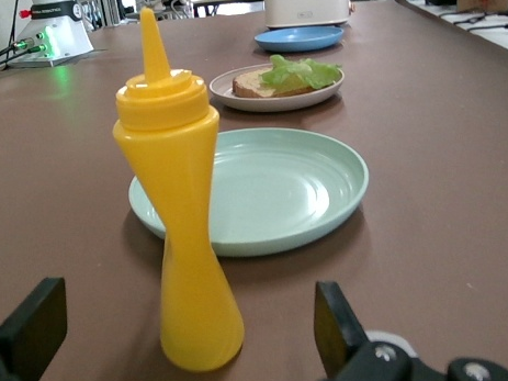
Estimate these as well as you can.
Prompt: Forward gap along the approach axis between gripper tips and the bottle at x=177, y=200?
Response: For the fingertips to be even with the bottle at x=177, y=200, the arm must advance 1.4 cm.

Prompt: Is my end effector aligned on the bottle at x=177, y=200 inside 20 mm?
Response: no

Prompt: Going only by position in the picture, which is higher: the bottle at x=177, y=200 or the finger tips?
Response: The bottle at x=177, y=200 is higher in the picture.

